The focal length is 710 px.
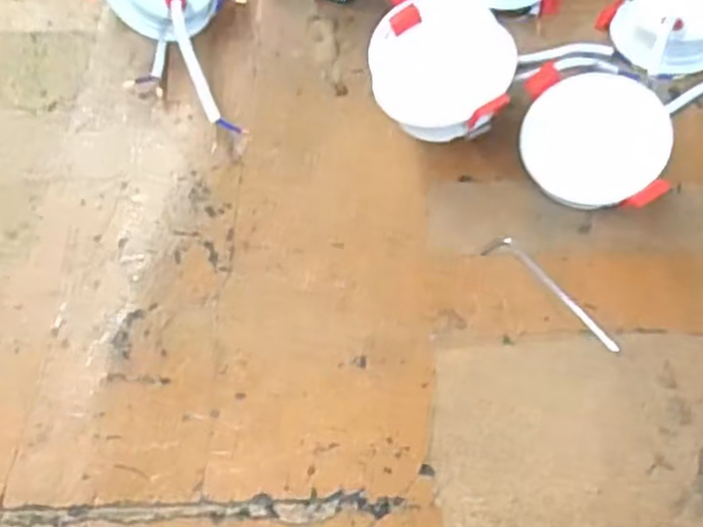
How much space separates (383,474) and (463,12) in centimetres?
25.9

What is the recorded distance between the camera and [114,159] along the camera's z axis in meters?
0.412

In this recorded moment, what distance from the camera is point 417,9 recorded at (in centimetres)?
41.4

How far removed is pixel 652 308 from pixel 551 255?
2.20 inches

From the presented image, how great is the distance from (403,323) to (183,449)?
0.396 feet

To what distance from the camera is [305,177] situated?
40.8cm

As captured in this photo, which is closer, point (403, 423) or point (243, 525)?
point (243, 525)

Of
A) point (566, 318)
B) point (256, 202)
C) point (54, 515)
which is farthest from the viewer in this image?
point (256, 202)

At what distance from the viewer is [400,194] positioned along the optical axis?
0.404 m

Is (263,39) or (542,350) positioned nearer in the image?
(542,350)

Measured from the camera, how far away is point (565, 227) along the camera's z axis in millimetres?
381

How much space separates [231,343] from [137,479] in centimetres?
7.8

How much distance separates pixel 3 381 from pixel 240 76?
23.6cm

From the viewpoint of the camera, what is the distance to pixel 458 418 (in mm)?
313

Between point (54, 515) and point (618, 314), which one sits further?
point (618, 314)

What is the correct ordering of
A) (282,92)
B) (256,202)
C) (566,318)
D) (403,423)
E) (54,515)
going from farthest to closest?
(282,92)
(256,202)
(566,318)
(403,423)
(54,515)

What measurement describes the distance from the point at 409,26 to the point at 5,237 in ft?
0.806

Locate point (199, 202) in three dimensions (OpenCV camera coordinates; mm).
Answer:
(-82, -31, 391)

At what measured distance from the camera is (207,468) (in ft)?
0.970

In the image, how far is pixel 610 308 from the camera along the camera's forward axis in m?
0.346

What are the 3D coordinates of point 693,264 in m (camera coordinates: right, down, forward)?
(0.176, 0.002, 0.367)

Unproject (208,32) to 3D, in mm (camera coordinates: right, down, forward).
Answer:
(-92, -145, 483)

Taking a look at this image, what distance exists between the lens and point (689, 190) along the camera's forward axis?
0.403m
